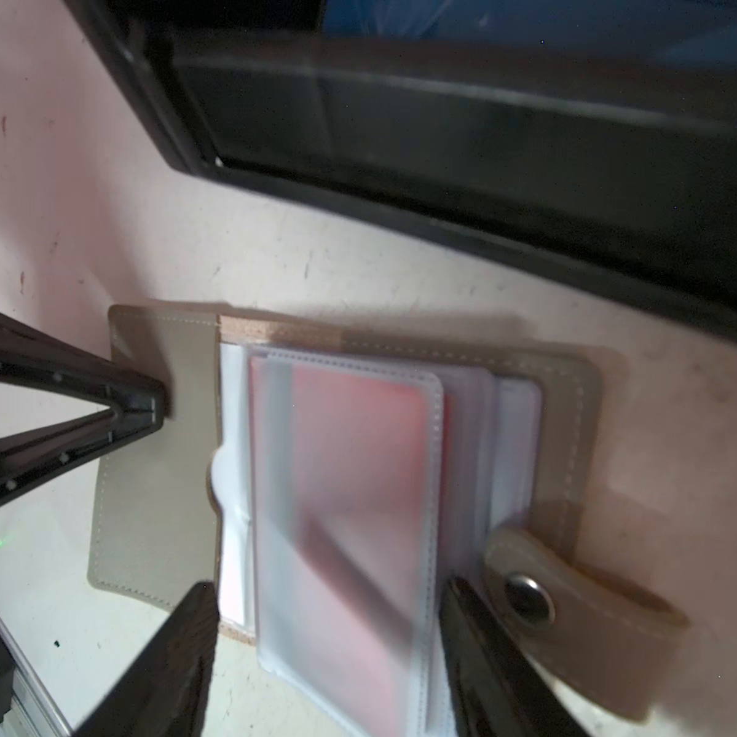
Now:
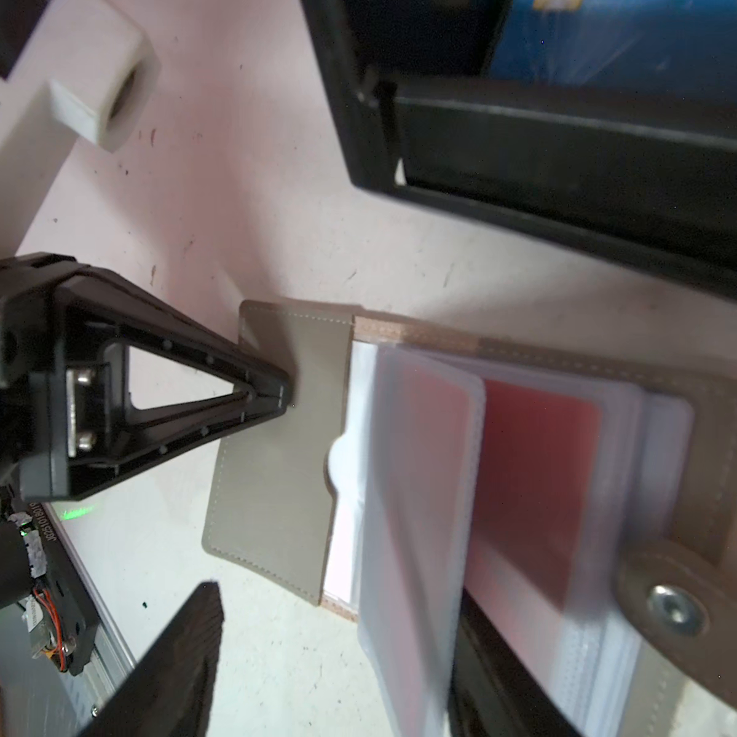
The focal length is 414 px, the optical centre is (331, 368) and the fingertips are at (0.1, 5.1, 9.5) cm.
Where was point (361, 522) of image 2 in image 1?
[246, 539]
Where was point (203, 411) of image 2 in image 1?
[67, 434]
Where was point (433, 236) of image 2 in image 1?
[288, 224]
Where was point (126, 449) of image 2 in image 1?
out of view
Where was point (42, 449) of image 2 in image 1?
out of view
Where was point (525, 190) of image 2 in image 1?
[329, 163]
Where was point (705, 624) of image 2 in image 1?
[551, 614]
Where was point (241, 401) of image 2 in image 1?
[110, 419]
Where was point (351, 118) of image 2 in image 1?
[137, 87]
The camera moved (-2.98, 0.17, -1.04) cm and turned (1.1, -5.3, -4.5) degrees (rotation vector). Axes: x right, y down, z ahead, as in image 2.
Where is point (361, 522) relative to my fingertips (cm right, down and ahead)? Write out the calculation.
In image 1: (246, 539)
Lens distortion: small
Without the rotation = (246, 539) rotated by (-1.1, 5.3, 4.5) degrees = (271, 540)
Shift in x = 271 − 361 = -90 px
Pixels from centre = 271 − 331 = -60 px
Depth = (focal length × move right − pixels from centre × move ahead) ÷ shift = (414 × (-2.98) − (-60) × (-1.04)) ÷ (-90) = (-1233.72 − 62.4) ÷ (-90) = -1296.12 ÷ (-90) = 14.4 cm
Right of the camera ≈ 1.0 cm
Down from the camera ≈ 5.0 cm
Offset = (right, down, depth) − fingertips = (1.0, 5.0, 14.4) − (0.1, 5.1, 9.5) = (0.9, -0.1, 4.9) cm
Would the fingertips close on that exact spot? no
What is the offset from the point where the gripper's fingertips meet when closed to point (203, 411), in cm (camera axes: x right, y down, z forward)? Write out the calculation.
In image 1: (67, 434)
Lens distortion: small
Without the rotation = (67, 434) rotated by (-1.1, 5.3, 4.5) degrees = (113, 420)
Shift in x = 113 − 203 = -90 px
Pixels from centre = 113 − 331 = -218 px
Depth = (focal length × move right − pixels from centre × move ahead) ÷ shift = (414 × (-2.98) − (-218) × (-1.04)) ÷ (-90) = (-1233.72 − 226.72) ÷ (-90) = -1460.44 ÷ (-90) = 16.2 cm
Right of the camera = (x − centre x) × depth ÷ focal length = (203 − 331) × 16.2 ÷ 414 = -5.0 cm
Down from the camera = (y − centre y) × depth ÷ focal length = (411 − 368) × 16.2 ÷ 414 = 1.7 cm
Offset = (right, down, depth) − fingertips = (-5.0, 1.7, 16.2) − (0.1, 5.1, 9.5) = (-5.1, -3.4, 6.7) cm
Would the fingertips close on that exact spot? no
